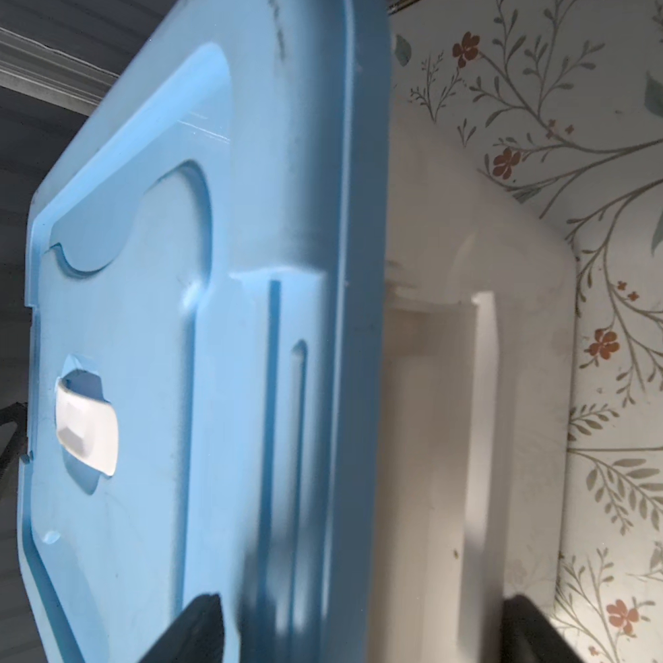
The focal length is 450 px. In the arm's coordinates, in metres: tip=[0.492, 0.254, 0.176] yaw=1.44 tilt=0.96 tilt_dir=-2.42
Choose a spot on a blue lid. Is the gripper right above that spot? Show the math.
Blue lid: pixel (207, 250)
Where the gripper would land: (355, 620)
Gap right in the image ≈ -0.031 m
Gap up in the image ≈ 0.078 m
Image right, in the arm's axes = (cos(yaw), sin(yaw)) = (cos(1.44), sin(1.44)) = (0.130, 0.991)
Image up, in the arm's axes = (-sin(yaw), cos(yaw)) = (-0.991, 0.130)
Move = gap right × image right + gap up × image up = -0.031 × (0.130, 0.991) + 0.078 × (-0.991, 0.130) = (-0.081, -0.021) m
New position = tip + move = (0.492, 0.254) + (-0.081, -0.021) = (0.411, 0.233) m
Distance to move = √((-0.081)² + (-0.021)²) = 0.084 m
Lined up (within 0.02 m)? 0.084 ≥ 0.02, so no
